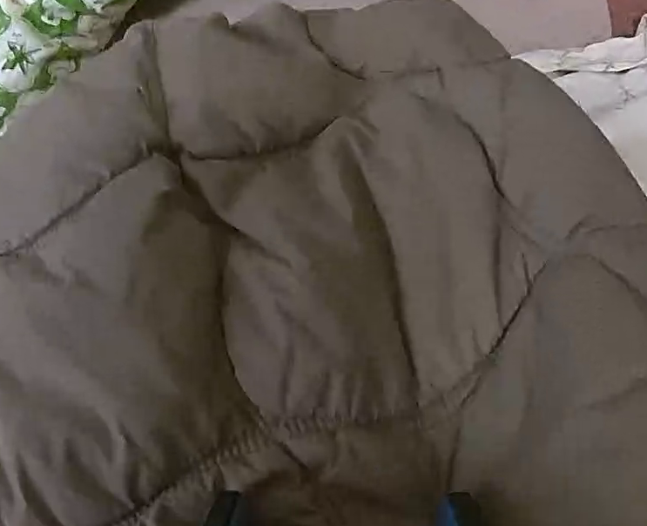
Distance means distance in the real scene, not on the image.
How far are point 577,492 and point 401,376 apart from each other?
0.158 ft

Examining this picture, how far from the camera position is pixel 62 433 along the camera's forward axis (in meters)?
0.11

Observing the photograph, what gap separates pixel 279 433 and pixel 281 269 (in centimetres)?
4.1

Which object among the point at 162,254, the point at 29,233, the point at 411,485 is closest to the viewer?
the point at 411,485

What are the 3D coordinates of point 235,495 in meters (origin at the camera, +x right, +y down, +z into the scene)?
(-0.018, 0.046, 0.098)

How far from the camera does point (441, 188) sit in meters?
0.15

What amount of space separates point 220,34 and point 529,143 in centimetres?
12.5

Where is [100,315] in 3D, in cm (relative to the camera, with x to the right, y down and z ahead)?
(-5.7, 1.2, 12.9)

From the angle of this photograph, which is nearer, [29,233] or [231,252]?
[231,252]

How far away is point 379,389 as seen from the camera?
11.8cm

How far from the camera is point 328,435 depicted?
112 millimetres

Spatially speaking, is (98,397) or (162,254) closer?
(98,397)

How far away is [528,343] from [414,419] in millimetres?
32

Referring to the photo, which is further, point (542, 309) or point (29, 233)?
point (29, 233)

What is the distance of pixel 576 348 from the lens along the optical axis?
10.8 centimetres

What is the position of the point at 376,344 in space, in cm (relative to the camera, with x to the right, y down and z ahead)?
(1.2, 1.9, 12.4)

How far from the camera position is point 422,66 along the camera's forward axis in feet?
0.64

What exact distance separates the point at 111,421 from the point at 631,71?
0.41 meters

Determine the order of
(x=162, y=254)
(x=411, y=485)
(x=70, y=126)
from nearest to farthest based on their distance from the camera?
(x=411, y=485), (x=162, y=254), (x=70, y=126)

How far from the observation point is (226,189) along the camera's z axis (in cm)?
15.7

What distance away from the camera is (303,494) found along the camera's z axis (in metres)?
0.10

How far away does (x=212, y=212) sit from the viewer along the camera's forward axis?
0.499ft
